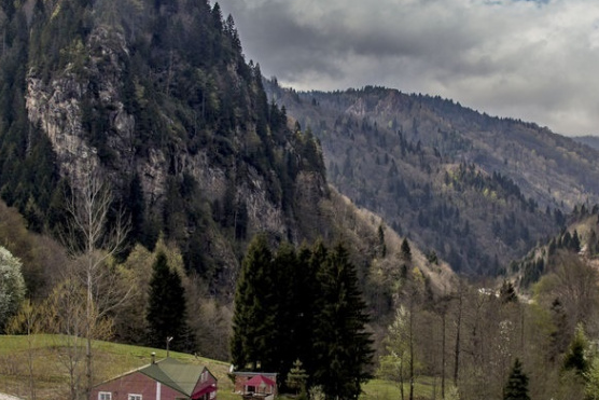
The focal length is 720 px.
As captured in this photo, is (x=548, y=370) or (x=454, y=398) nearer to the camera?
(x=454, y=398)

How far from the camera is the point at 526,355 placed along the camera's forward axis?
7392 centimetres

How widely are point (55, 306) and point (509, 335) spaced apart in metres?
47.7

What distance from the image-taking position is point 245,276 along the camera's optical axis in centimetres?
6994

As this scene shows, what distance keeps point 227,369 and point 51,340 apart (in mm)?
17722

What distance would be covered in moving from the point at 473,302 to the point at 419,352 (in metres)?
7.83

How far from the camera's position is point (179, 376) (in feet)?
174

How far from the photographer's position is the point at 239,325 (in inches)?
2741

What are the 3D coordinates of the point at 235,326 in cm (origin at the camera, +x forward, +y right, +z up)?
(6990, -611, -1230)

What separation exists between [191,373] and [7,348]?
23.2 metres

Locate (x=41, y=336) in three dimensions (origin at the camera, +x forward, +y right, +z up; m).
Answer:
(72.98, -25.60, -13.75)

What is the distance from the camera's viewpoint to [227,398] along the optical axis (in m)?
61.5

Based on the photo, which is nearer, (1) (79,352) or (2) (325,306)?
(1) (79,352)

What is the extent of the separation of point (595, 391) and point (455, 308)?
683 inches

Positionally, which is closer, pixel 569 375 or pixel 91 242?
pixel 91 242

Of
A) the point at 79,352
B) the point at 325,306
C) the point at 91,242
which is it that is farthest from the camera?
the point at 325,306

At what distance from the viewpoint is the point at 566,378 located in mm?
69004

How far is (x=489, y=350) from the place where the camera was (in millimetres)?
70011

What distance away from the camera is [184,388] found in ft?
170

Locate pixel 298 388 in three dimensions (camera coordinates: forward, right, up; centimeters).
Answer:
(6628, 3, -1751)

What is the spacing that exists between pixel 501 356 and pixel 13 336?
5061cm

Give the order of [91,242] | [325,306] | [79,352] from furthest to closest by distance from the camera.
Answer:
[325,306] > [79,352] > [91,242]

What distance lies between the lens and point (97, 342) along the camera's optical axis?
2968 inches
